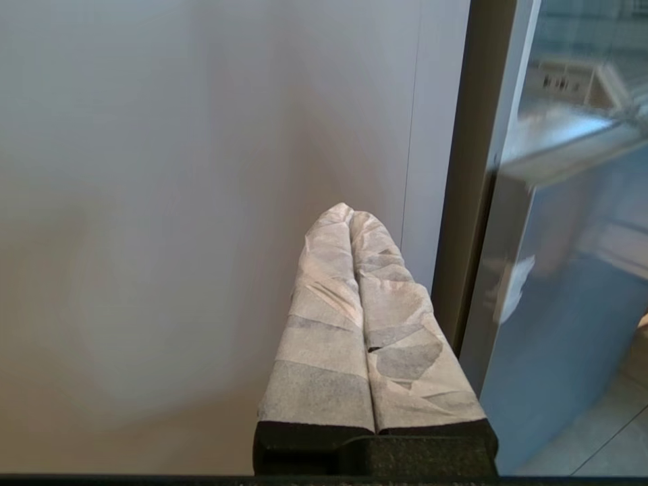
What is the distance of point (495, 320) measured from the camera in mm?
590

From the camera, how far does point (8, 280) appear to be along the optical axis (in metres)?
0.30

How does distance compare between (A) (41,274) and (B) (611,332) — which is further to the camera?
(B) (611,332)

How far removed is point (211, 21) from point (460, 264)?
1.468ft

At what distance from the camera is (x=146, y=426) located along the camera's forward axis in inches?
17.09

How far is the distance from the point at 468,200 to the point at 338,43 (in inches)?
11.23

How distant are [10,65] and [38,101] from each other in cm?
2.3

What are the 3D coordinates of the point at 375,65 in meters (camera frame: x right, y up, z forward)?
(0.046, 0.160, 0.399)

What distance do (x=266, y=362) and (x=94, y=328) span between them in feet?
0.65

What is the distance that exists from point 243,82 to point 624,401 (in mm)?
1319

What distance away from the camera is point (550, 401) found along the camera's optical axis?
899 millimetres

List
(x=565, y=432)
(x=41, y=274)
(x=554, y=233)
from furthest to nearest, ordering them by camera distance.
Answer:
(x=565, y=432) → (x=554, y=233) → (x=41, y=274)

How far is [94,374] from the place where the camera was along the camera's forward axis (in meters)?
0.37

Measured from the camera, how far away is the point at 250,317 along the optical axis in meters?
0.45

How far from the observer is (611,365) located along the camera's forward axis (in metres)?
1.05

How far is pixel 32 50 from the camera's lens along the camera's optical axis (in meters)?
0.25

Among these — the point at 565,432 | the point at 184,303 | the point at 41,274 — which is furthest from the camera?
the point at 565,432

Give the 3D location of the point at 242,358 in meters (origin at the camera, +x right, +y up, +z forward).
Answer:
(-0.088, -0.124, 0.469)

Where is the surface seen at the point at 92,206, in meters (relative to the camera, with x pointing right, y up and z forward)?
(-0.167, 0.026, 0.310)

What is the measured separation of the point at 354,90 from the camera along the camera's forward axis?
0.40 metres

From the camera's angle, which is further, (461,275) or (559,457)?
(559,457)

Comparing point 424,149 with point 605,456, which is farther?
point 605,456

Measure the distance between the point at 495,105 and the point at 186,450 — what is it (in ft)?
1.71
